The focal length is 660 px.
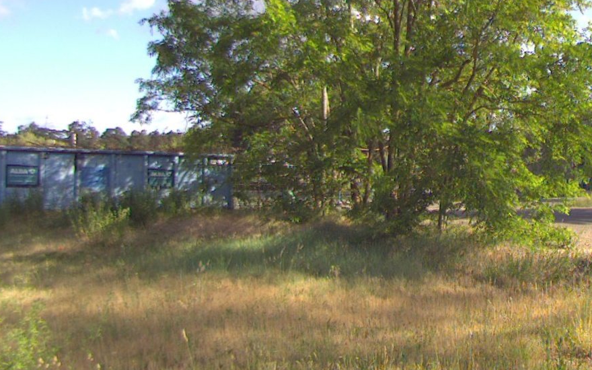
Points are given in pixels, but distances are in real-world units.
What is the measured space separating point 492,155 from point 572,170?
1.56 m

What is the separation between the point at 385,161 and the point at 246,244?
401 centimetres

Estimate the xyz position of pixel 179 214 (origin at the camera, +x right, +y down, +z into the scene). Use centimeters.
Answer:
(-237, 60, 1485)

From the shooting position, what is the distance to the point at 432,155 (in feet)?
32.8

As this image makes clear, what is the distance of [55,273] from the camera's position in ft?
31.9

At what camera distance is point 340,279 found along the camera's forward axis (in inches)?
340

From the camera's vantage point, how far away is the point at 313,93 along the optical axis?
17553 millimetres

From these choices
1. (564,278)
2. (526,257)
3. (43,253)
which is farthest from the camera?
(43,253)

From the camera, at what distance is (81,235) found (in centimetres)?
1237

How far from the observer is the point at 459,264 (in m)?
9.17

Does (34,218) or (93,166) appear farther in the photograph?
(93,166)

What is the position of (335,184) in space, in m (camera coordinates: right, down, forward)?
(0.87, -0.01, 14.40)

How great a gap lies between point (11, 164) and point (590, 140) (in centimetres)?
1307

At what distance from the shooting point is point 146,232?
1341cm

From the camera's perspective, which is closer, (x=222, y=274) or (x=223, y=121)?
(x=222, y=274)

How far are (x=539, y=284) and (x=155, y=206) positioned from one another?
31.0 feet

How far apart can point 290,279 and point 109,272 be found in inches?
94.5

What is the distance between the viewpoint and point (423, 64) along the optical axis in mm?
9663

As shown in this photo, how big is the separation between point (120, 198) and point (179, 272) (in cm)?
633

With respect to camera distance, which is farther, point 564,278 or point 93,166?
point 93,166

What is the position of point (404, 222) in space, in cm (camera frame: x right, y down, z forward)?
(174, 58, 1051)

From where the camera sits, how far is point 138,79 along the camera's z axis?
17157 mm

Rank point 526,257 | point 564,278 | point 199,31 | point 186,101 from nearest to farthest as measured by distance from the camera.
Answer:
1. point 564,278
2. point 526,257
3. point 199,31
4. point 186,101
